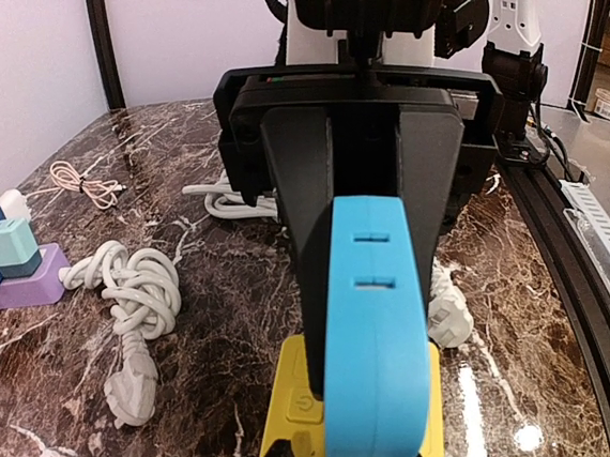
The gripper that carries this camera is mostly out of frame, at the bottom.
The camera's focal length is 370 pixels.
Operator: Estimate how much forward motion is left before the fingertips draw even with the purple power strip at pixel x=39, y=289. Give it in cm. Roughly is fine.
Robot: 15 cm or so.
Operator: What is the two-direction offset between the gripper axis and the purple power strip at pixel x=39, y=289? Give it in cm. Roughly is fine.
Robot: The gripper should go 26 cm to the left and 4 cm down.
